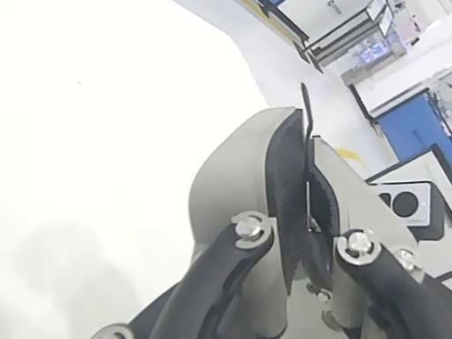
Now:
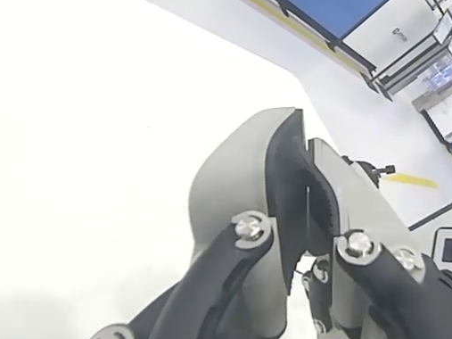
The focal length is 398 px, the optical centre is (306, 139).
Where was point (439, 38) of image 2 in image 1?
[372, 15]
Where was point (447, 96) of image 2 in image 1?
[374, 73]
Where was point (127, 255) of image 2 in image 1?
[50, 217]
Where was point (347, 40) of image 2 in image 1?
[281, 6]
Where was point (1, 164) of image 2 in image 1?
out of view
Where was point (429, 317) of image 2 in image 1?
on the gripper
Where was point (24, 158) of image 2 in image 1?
out of view
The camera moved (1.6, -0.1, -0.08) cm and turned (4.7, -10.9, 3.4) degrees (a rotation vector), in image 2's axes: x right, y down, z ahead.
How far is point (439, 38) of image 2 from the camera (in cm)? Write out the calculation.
Same point in image 1: (372, 15)
Lens distortion: small
Without the rotation = (372, 15) rotated by (-4.7, 10.9, -3.4) degrees = (444, 39)
Shift in x = 444 - 439 = 5 px, too small to triangulate
Depth by eye ≈ 367.9 cm
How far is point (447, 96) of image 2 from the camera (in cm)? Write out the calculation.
Same point in image 1: (374, 73)
Lens distortion: small
Without the rotation = (374, 73) rotated by (-4.7, 10.9, -3.4) degrees = (451, 97)
Shift in x = 451 - 447 = 4 px, too small to triangulate
Depth by eye ≈ 413.4 cm
